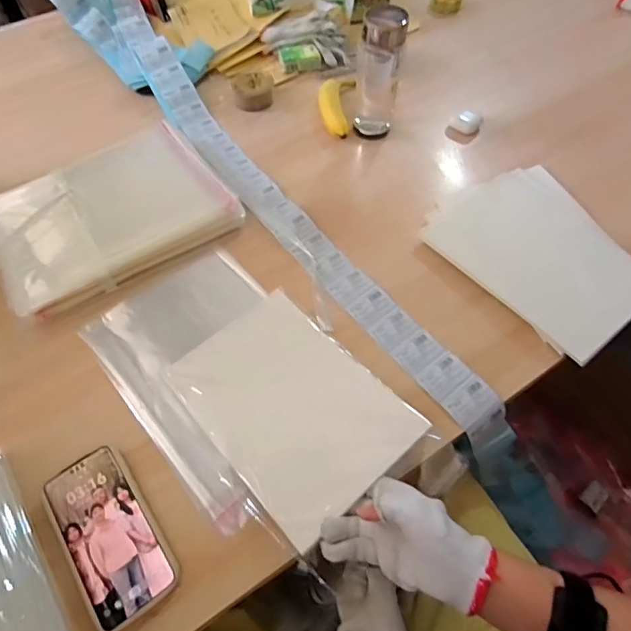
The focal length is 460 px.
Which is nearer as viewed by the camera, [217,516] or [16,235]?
[217,516]

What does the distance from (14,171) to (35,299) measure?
0.33 meters

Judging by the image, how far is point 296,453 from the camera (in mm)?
470

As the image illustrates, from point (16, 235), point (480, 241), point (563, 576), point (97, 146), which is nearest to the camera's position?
point (563, 576)

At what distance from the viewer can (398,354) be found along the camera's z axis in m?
0.58

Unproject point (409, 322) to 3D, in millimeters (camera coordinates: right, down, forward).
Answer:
(121, 8, 608)

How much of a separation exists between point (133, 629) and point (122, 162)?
0.61 metres

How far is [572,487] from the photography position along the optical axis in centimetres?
109.8

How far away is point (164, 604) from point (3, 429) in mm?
347

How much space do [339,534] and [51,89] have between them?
36.21 inches

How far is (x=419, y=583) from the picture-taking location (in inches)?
16.18

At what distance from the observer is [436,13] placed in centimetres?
99.5

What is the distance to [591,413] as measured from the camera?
3.543ft

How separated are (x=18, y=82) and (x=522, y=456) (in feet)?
4.32

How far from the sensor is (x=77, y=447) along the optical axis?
1.901 ft

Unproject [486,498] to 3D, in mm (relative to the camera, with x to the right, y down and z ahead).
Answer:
(211, 226, 595)

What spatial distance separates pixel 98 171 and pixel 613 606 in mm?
785

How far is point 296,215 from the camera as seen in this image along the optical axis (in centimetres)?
68.3

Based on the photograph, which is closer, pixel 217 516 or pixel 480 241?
pixel 217 516

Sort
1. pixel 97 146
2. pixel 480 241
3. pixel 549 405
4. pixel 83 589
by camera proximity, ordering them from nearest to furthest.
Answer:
1. pixel 83 589
2. pixel 480 241
3. pixel 97 146
4. pixel 549 405

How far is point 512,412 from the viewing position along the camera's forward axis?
112.4 cm

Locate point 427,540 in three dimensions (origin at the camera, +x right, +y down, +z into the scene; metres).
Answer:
(0.094, 0.189, 0.404)

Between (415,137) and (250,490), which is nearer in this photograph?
(250,490)
